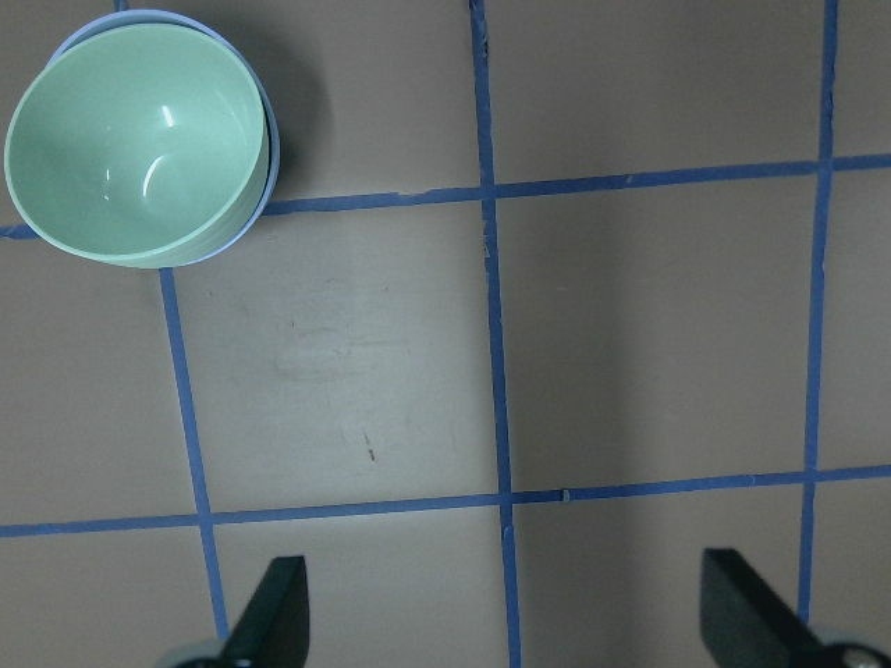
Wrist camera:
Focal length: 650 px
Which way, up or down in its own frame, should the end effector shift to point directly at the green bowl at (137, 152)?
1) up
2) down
1)
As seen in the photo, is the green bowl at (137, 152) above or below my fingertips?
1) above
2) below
1)
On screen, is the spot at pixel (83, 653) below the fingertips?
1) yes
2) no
1)
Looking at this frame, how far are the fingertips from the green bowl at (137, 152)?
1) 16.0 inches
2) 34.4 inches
1)
